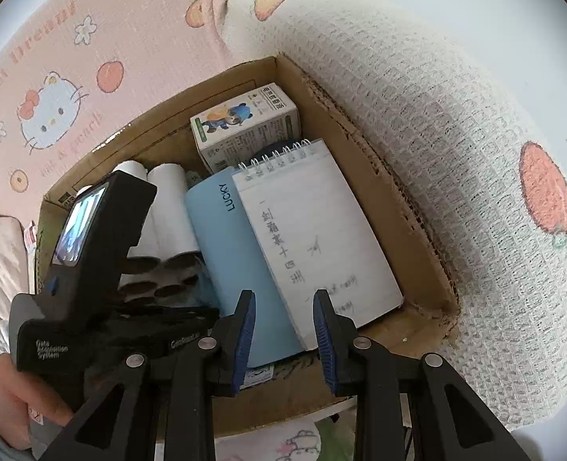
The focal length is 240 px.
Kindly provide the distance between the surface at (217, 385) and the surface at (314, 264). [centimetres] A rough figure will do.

Approximately 11 centimetres.

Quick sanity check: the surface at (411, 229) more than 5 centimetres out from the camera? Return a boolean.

True

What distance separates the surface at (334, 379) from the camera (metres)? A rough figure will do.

Approximately 0.07 metres.

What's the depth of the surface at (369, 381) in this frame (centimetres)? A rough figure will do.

Approximately 6 centimetres.

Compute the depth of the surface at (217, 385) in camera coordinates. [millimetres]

Approximately 63 millimetres.

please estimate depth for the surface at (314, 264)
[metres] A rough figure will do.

Approximately 0.16 metres.

